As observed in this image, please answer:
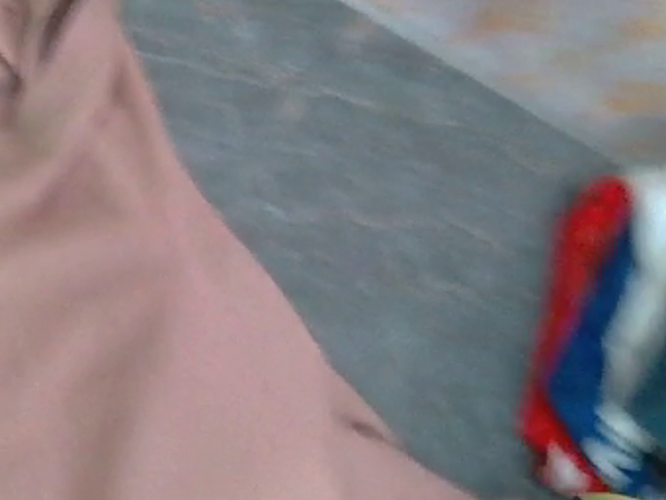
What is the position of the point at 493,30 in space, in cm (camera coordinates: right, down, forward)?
(10.5, -14.7, 53.4)

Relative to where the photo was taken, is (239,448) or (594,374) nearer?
(239,448)

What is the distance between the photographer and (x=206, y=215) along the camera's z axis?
0.38m

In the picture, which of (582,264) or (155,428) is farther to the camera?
(582,264)

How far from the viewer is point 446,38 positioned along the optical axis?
0.52 m

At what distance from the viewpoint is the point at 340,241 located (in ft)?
1.43

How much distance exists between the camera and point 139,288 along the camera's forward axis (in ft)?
1.15

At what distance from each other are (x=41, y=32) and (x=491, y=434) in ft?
1.16

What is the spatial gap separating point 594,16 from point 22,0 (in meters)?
0.36

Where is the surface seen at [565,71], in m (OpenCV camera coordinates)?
(0.163, -0.127, 0.577)

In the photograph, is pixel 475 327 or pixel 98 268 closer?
pixel 98 268

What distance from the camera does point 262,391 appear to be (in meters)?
0.39

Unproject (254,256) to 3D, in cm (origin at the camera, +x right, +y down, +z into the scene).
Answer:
(-4.1, 0.4, 39.7)

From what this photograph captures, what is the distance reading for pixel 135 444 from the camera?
340 millimetres

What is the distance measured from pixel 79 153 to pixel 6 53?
2.12 inches

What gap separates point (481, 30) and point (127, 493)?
0.37m

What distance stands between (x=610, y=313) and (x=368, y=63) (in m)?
0.23

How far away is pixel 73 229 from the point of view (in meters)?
0.33

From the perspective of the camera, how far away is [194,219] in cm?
37.6

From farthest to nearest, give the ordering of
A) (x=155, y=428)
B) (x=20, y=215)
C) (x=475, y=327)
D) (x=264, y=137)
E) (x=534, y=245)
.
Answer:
(x=534, y=245), (x=475, y=327), (x=264, y=137), (x=155, y=428), (x=20, y=215)

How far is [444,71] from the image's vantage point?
1.683 ft

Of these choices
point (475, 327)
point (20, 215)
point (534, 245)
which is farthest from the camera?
point (534, 245)

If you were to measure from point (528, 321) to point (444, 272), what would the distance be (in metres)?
0.08
